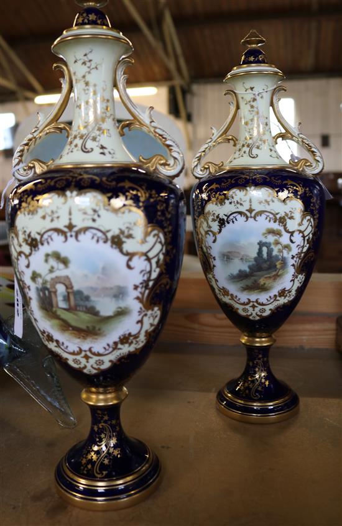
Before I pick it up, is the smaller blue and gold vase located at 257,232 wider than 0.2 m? No.
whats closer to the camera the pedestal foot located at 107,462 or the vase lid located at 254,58 pedestal foot
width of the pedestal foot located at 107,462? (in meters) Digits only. 0.087
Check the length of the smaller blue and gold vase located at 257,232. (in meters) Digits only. 0.393
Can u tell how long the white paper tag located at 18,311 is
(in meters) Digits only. 0.056
